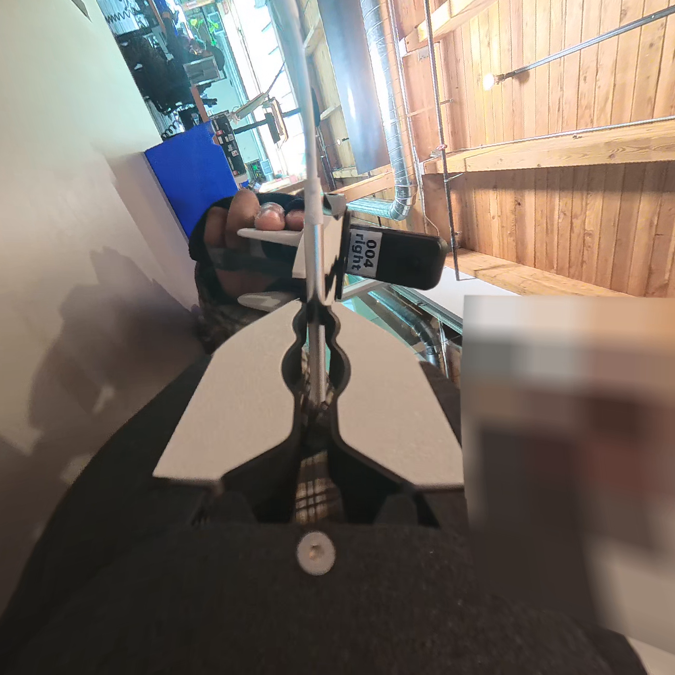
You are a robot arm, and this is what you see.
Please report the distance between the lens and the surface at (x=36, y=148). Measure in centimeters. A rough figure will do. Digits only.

18

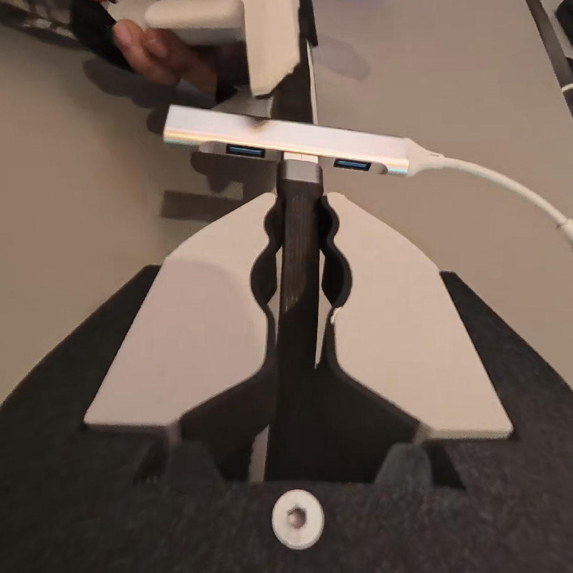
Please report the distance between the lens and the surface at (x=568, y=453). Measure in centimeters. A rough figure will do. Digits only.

6

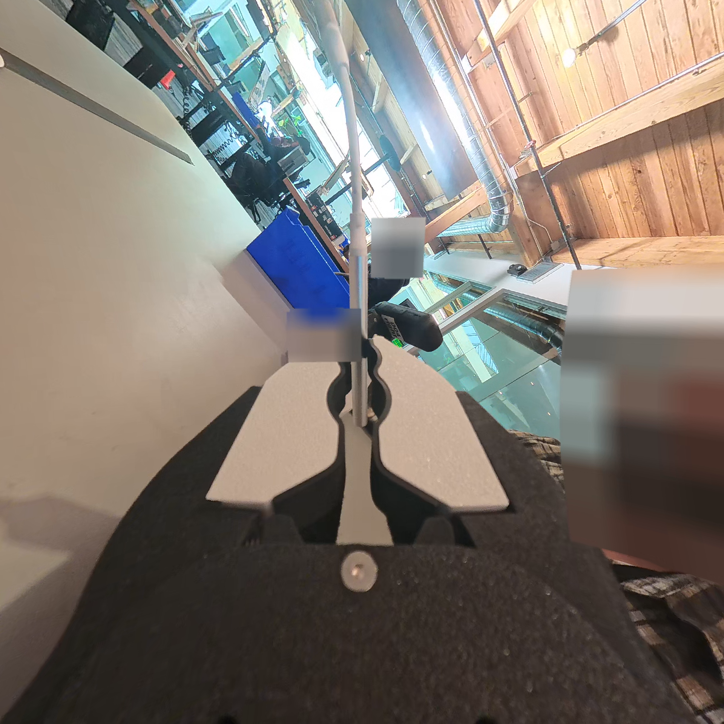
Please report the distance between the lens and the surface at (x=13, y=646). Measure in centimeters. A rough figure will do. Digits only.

9

